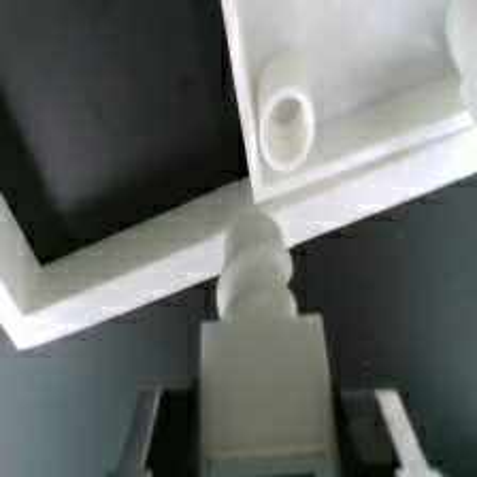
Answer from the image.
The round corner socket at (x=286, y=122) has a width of three centimetres.
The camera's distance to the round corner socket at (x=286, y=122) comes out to twenty-two centimetres.
